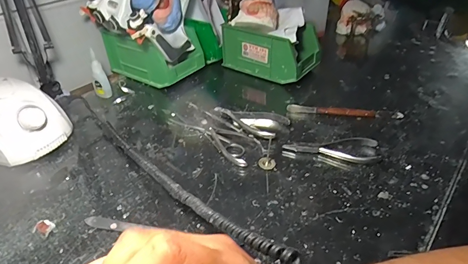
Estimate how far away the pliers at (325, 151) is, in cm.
45.3
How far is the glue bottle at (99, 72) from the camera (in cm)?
57.0
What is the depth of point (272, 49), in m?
0.605
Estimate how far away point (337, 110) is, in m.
0.521
